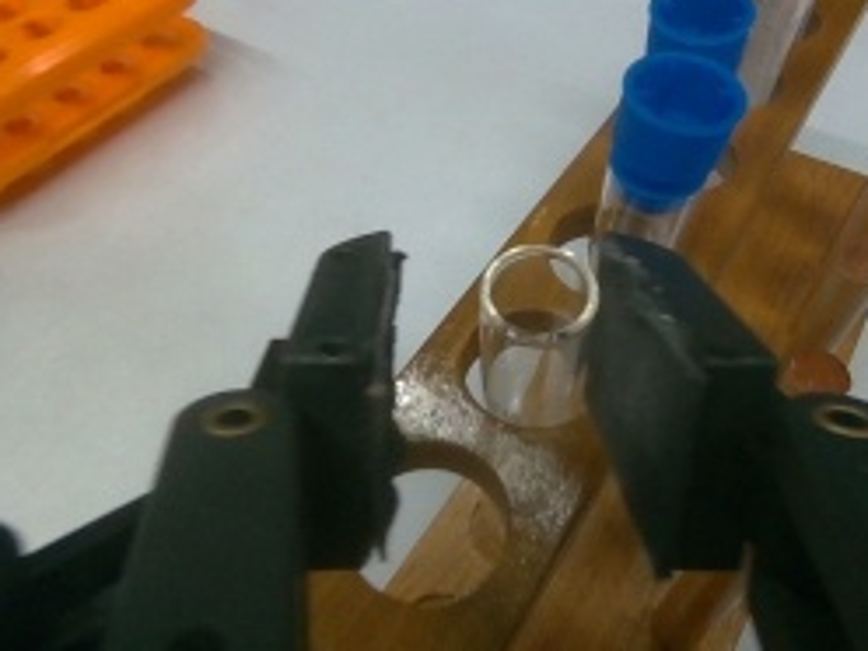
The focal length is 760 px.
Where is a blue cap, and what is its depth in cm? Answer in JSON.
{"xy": [680, 110], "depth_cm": 10.3}
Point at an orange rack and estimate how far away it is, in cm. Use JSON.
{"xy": [40, 33], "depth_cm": 28.2}
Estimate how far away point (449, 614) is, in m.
0.096
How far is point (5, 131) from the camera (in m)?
0.265
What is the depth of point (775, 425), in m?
0.069
